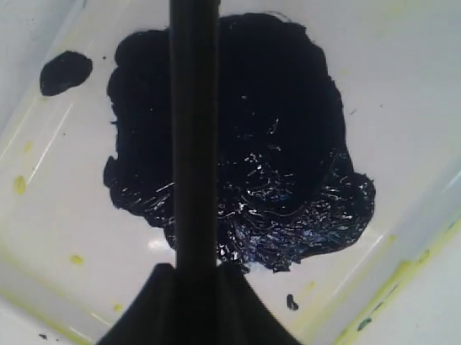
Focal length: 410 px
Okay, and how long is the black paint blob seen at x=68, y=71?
2.5 cm

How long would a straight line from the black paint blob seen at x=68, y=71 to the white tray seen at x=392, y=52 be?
14.1 cm

